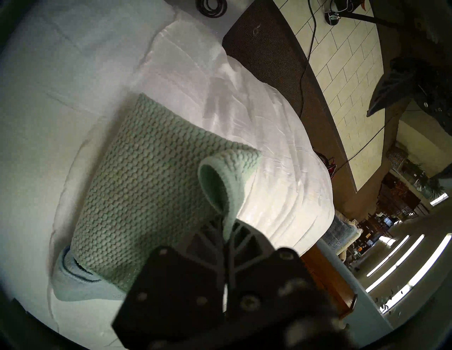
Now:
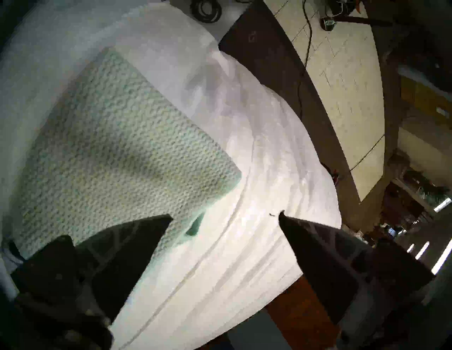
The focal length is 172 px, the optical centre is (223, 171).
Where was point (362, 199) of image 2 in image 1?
[358, 188]
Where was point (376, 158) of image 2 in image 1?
[374, 149]
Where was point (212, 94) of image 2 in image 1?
[225, 116]
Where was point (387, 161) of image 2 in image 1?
[386, 153]
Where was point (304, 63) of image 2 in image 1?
[307, 56]
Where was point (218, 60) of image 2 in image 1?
[227, 74]
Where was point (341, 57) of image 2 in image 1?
[344, 51]
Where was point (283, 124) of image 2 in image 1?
[283, 129]
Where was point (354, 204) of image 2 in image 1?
[350, 193]
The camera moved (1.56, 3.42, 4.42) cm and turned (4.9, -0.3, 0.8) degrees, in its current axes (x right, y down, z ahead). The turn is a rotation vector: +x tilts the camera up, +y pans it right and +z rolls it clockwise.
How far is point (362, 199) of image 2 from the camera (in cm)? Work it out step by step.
In image 1: (358, 188)
Lens distortion: too large to triangulate
Estimated depth ≈ 342.9 cm
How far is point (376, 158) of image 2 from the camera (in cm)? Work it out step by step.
In image 1: (374, 149)
Lens distortion: too large to triangulate
Estimated depth ≈ 254.9 cm
